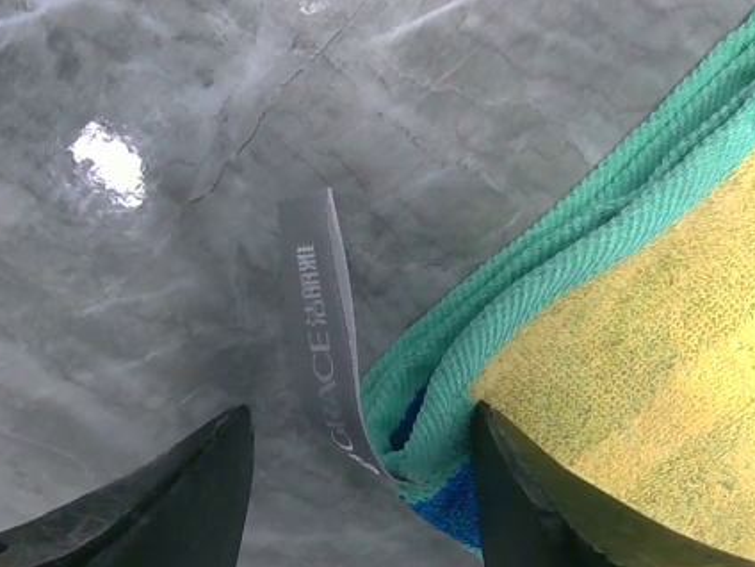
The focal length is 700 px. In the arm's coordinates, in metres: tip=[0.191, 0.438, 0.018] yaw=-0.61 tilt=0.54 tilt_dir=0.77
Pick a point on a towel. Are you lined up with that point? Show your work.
Towel: pixel (709, 332)
Spot straight below the gripper: (359, 424)
Gap right in the picture ~ 0.071 m
Gap up in the picture ~ 0.020 m
Picture right, in the arm's axes = (cos(yaw), sin(yaw)) = (cos(-0.61), sin(-0.61)) = (0.820, -0.573)
Picture up, in the arm's axes = (-sin(yaw), cos(yaw)) = (0.573, 0.820)
Move = gap right * picture right + gap up * picture up = 0.071 * (0.820, -0.573) + 0.020 * (0.573, 0.820) = (0.070, -0.024) m
Goal = tip + move = (0.191, 0.438) + (0.070, -0.024) = (0.261, 0.414) m
Length of the move = sqrt(0.070**2 + (-0.024)**2) = 0.074 m
Lined up (within 0.02 m)? 0.074 >= 0.02, so no
